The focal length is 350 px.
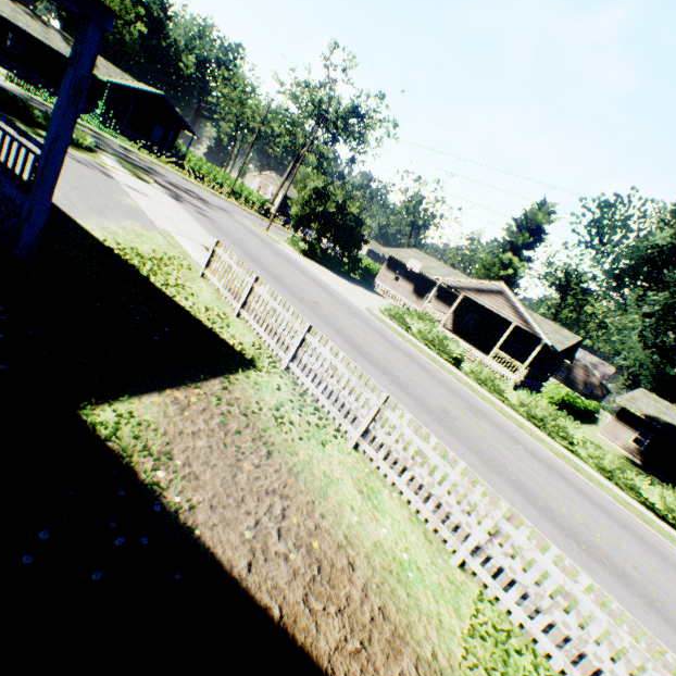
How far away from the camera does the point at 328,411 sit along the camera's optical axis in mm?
7418

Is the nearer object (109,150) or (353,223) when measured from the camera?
(109,150)

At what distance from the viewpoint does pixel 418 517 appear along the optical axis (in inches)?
230

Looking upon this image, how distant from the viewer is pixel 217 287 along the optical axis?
1050 cm

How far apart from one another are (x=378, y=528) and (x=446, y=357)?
18.3 metres

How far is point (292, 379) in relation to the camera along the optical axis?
7.90m

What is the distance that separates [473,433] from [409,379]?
2986 millimetres

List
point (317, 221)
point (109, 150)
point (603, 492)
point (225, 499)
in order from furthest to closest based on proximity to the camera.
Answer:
point (317, 221), point (109, 150), point (603, 492), point (225, 499)

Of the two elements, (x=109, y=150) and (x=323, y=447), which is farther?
(x=109, y=150)

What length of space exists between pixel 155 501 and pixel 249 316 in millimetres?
6123

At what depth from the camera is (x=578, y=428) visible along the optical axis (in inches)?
694

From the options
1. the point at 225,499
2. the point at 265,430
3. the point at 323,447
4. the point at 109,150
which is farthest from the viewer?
the point at 109,150

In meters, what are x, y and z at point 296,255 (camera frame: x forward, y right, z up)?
(29.02, -3.49, 6.85)

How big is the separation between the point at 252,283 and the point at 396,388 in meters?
5.82

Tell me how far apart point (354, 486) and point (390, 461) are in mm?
884

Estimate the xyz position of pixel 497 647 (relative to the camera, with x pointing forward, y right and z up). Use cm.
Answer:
(438, 202, -392)

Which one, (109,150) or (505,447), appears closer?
(505,447)

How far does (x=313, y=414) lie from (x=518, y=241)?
45.6 meters

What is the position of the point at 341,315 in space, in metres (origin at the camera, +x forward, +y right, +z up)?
(17.55, 0.19, 1.13)

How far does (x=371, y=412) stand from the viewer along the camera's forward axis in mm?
6553

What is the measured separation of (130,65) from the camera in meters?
78.6

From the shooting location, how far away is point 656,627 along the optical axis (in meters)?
6.96

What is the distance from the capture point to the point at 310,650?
3199 millimetres
